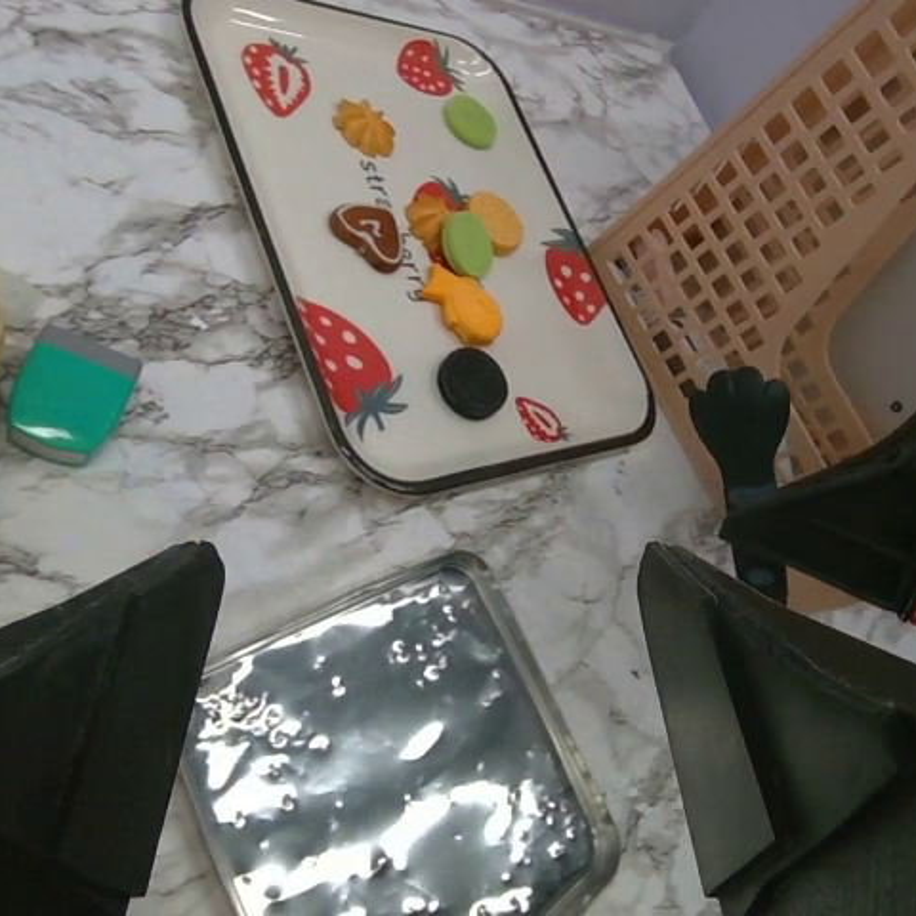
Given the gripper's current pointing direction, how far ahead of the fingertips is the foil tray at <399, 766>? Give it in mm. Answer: 36 mm.
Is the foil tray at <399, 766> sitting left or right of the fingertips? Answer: Left.
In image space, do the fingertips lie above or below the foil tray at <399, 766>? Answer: Above.
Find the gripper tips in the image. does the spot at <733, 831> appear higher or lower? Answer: Lower.
